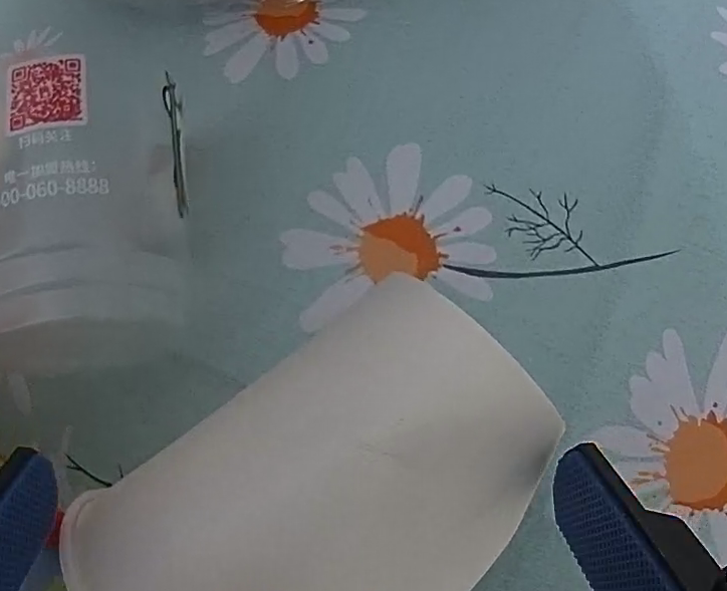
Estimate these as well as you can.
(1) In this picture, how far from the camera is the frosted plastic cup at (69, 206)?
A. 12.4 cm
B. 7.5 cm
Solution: A
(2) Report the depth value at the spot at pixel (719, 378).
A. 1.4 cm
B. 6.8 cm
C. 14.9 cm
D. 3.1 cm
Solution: C
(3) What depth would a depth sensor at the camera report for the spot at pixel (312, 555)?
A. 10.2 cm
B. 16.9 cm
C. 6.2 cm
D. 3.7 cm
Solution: A
